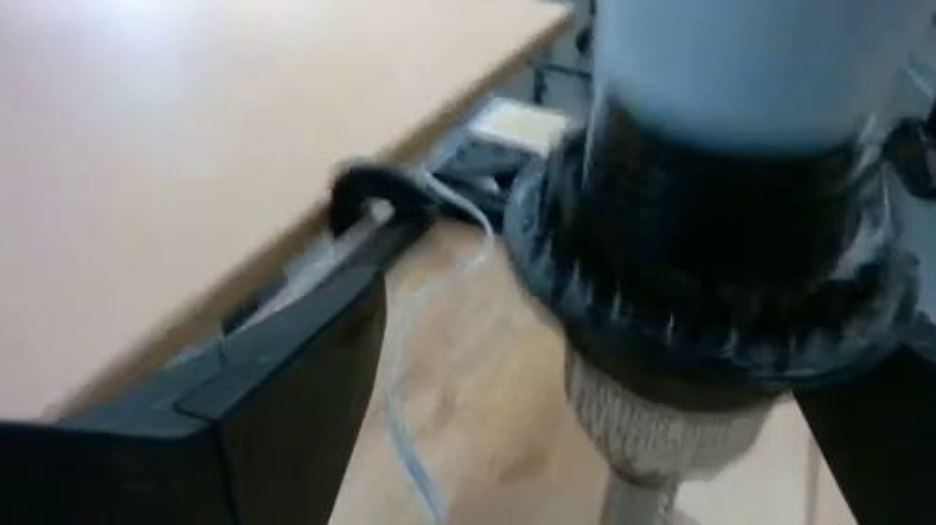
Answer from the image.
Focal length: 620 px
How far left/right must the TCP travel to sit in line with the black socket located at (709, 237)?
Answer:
Right: 1.2 cm
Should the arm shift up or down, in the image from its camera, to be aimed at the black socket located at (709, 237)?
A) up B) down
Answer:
A) up
